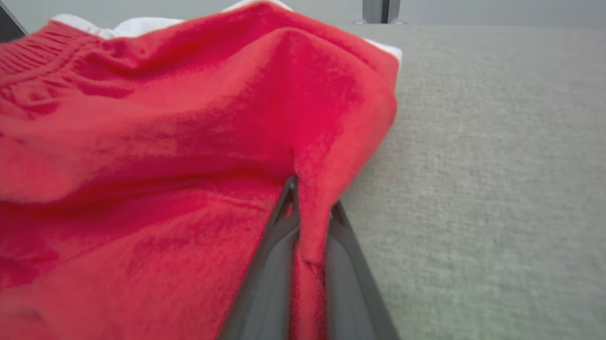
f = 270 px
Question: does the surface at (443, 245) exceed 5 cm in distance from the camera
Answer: yep

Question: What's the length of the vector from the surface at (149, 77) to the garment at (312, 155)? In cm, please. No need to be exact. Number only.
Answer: 10

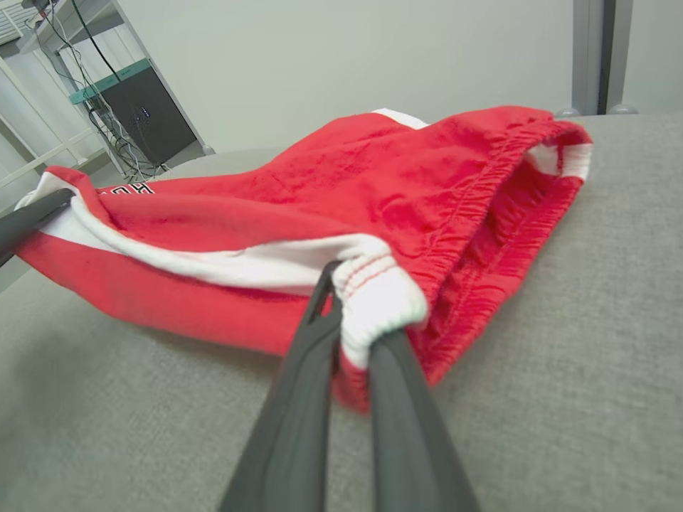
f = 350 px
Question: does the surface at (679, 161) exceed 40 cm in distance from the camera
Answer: nope

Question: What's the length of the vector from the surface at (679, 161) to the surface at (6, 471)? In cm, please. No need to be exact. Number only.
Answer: 41

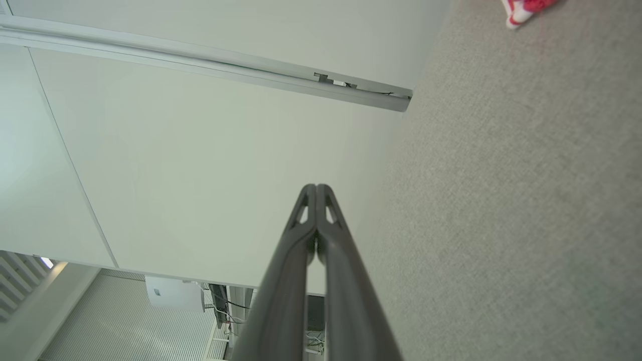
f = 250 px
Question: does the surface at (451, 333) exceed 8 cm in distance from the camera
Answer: yep

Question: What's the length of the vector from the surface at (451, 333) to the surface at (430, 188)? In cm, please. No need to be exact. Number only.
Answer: 13

